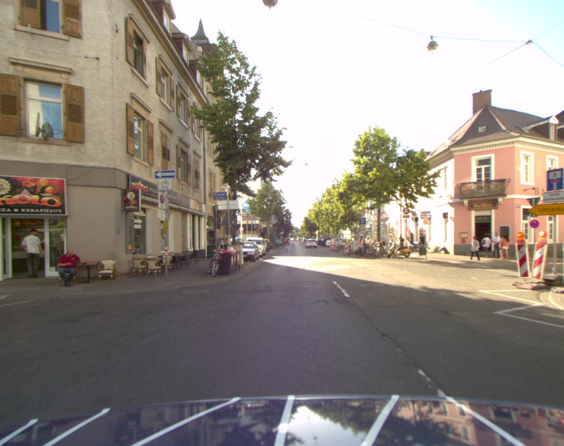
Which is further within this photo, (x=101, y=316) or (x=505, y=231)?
(x=505, y=231)

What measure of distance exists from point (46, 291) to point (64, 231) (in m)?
2.38

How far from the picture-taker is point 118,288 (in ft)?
36.1

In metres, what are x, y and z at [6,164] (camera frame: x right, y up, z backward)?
(-9.27, 1.93, -10.86)

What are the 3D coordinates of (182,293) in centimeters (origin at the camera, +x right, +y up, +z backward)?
(-326, -234, -1017)

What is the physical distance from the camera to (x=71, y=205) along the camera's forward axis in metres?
11.5

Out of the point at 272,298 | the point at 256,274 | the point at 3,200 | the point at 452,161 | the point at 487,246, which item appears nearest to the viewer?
the point at 272,298

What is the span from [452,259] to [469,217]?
384 centimetres

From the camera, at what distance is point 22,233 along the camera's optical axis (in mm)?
15635

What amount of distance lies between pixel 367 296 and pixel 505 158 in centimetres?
2010

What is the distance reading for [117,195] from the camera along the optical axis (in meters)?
12.2

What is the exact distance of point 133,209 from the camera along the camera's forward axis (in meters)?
12.3

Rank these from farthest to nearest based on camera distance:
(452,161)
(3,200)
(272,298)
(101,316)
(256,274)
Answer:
(452,161)
(256,274)
(3,200)
(272,298)
(101,316)

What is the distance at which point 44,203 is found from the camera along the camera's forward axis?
11.1 meters

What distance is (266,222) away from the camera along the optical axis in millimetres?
46653

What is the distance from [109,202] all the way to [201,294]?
17.6 feet

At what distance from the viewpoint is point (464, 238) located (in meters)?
23.0

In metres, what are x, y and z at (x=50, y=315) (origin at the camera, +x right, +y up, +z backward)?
(-5.58, -2.24, -7.50)

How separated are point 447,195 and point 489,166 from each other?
3.47 metres

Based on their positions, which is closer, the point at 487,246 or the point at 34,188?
the point at 34,188

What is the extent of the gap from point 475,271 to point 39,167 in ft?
61.3

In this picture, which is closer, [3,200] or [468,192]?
[3,200]

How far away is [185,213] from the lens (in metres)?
20.5
